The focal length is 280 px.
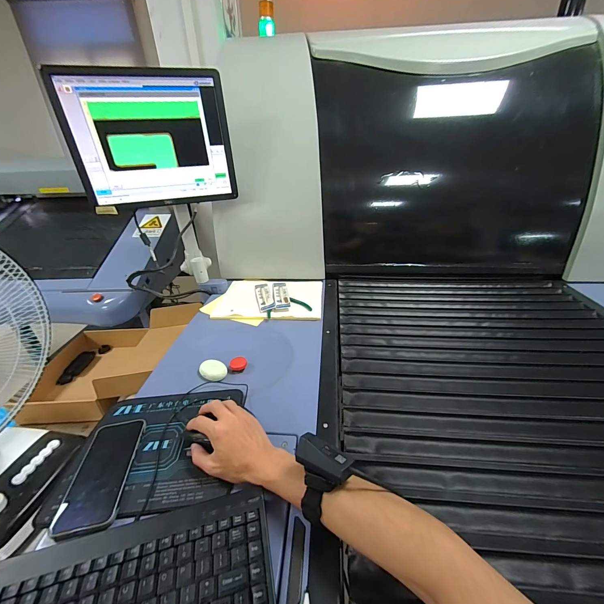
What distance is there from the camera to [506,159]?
872 mm

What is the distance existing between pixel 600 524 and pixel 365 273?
78.6 cm

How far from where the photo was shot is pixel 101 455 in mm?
456

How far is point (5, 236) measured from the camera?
171.7cm

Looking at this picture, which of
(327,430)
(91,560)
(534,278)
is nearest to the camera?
(91,560)

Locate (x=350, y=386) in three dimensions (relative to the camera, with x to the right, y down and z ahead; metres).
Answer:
(0.100, 0.173, 0.581)

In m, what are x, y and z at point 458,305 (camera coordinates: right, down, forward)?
(0.498, 0.011, 0.887)

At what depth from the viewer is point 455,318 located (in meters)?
0.82

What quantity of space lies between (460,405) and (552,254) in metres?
0.82

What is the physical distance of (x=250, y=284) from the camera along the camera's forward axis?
3.289 feet

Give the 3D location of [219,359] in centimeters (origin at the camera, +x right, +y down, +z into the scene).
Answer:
(-19.8, 13.8, 69.4)

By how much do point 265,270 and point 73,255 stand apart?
1290 mm

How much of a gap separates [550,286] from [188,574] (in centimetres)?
117.5

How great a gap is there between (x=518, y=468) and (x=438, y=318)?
1.467 ft

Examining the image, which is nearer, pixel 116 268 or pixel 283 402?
pixel 283 402

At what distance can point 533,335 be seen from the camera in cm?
69.1

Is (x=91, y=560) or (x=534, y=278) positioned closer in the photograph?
(x=91, y=560)

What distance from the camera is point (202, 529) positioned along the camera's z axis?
1.145 ft

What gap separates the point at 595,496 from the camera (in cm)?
40.0

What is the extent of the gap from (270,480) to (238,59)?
4.741 ft

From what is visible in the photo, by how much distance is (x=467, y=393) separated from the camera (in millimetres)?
581

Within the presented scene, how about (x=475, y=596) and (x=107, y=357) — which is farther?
(x=107, y=357)

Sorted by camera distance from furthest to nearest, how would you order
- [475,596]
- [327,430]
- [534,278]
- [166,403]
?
1. [534,278]
2. [166,403]
3. [327,430]
4. [475,596]
